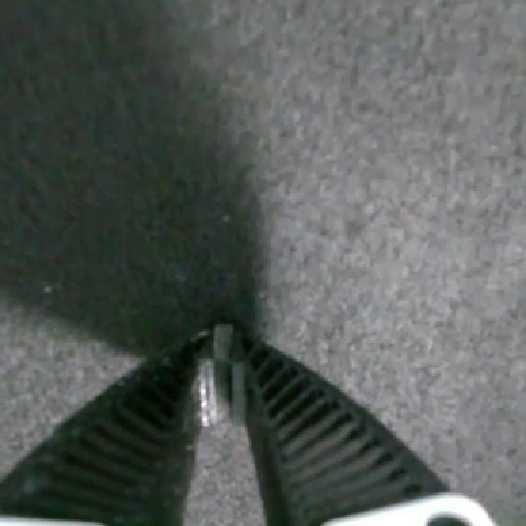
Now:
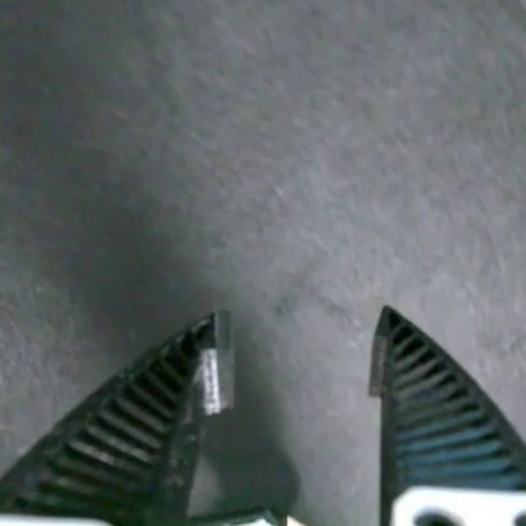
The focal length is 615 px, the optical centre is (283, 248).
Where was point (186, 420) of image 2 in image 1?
on the gripper
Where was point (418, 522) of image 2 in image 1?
on the gripper
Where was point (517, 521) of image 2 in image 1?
on the gripper
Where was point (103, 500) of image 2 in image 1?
on the gripper
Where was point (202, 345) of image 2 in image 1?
on the gripper
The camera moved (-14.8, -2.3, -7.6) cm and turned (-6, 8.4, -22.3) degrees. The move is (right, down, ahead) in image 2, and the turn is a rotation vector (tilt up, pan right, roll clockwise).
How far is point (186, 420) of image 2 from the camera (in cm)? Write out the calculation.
In image 1: it moves with the camera, so can't triangulate
Depth ≈ 10.5 cm
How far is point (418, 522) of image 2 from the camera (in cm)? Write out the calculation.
In image 1: it moves with the camera, so can't triangulate
Depth ≈ 7.7 cm
